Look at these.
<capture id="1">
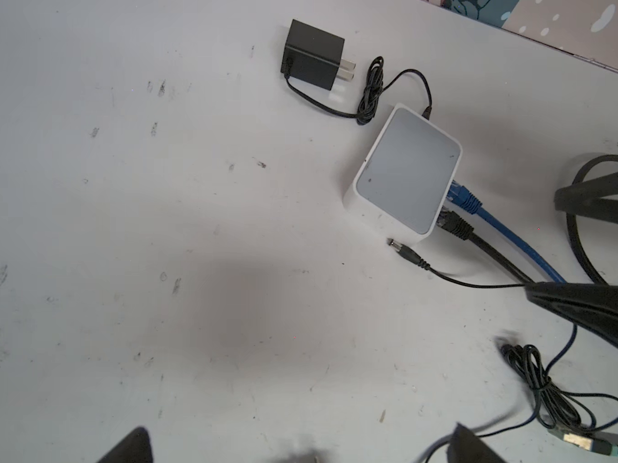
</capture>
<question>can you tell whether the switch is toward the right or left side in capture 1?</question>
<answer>right</answer>
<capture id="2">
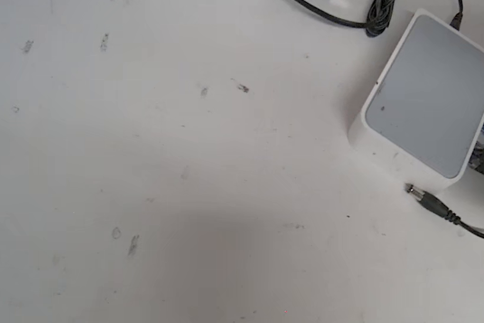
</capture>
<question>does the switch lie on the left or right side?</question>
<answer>right</answer>
